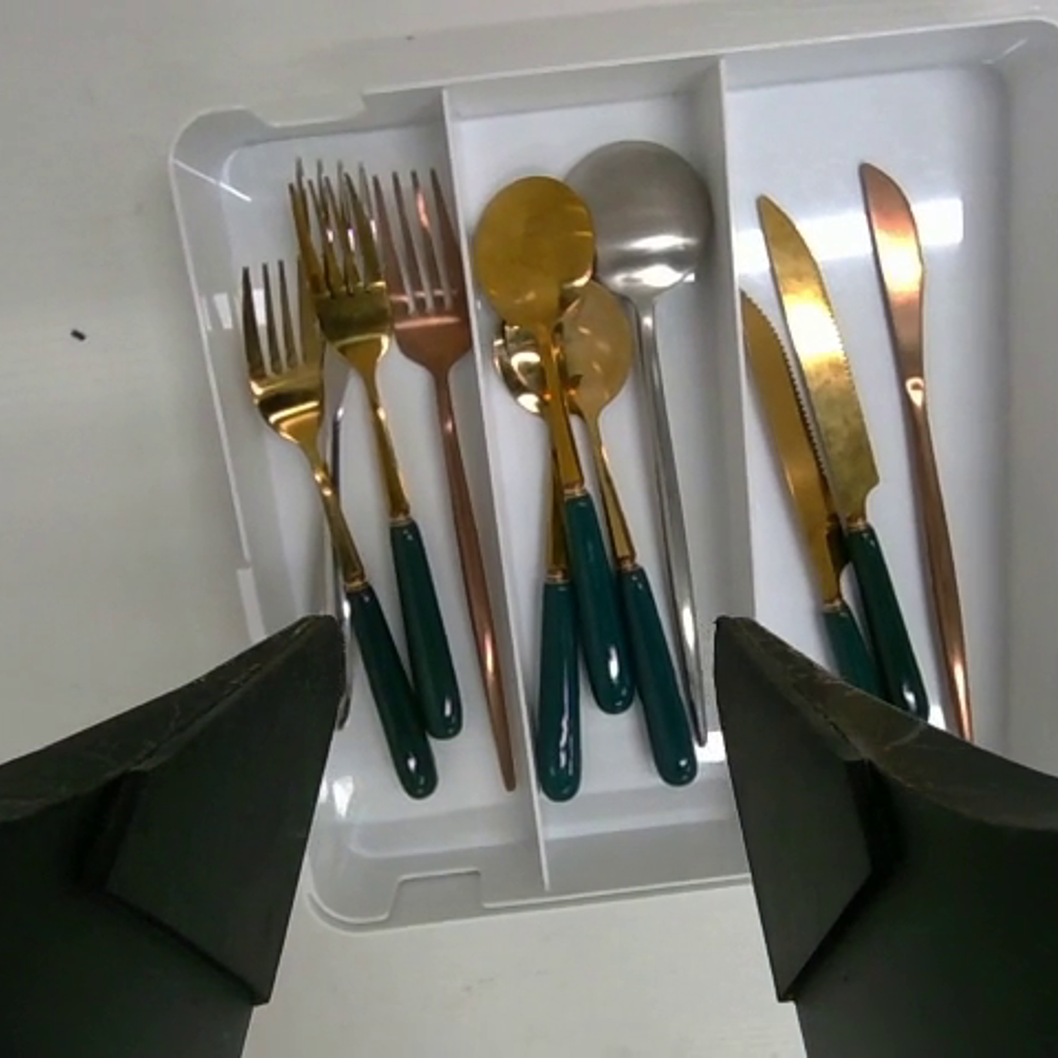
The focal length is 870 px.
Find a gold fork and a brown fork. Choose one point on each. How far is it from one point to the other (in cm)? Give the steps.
Gold fork: at (287, 364), depth ≈ 27.8 cm
Brown fork: at (428, 292), depth ≈ 27.8 cm
Gap across the image ≈ 5.1 cm
Depth gap = 27.8 − 27.8 = 0.0 cm
Distance = √(gap across the image² + depth gap²) = √(5.1² + 0.0²) = 5.1 cm
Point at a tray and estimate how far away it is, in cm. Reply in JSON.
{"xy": [968, 111], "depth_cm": 27.7}
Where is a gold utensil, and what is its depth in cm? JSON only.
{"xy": [889, 210], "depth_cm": 28.3}
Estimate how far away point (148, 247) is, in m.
0.283
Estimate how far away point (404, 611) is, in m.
0.300
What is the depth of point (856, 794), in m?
0.078
